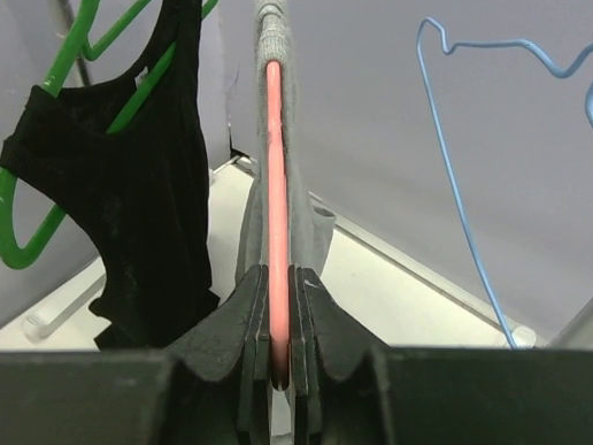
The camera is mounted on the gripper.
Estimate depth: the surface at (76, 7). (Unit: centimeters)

about 48.8 centimeters

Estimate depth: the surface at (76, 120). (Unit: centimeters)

about 28.8 centimeters

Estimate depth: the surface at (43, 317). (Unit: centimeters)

about 59.3 centimeters

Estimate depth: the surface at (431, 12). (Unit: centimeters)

about 47.8 centimeters

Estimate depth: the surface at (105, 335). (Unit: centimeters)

about 59.0 centimeters

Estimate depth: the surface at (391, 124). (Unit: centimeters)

about 60.2 centimeters

